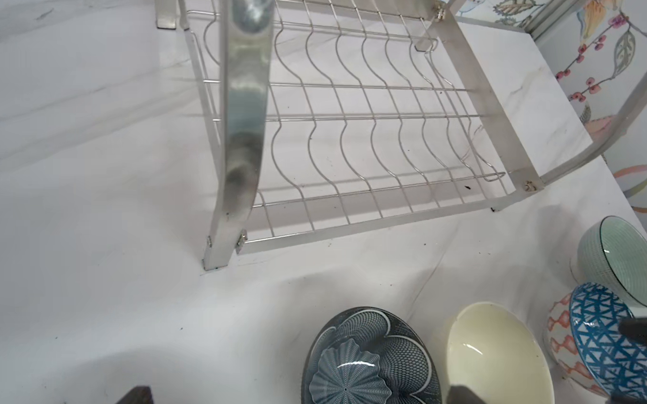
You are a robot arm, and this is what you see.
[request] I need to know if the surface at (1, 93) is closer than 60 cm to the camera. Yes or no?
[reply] Yes
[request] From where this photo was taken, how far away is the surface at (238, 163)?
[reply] Approx. 15.7 cm
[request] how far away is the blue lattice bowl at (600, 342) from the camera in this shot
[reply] Approx. 40.1 cm
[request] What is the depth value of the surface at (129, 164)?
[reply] Approx. 28.0 cm
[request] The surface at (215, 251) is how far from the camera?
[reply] Approx. 23.4 cm
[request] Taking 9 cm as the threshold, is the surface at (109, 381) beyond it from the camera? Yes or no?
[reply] Yes
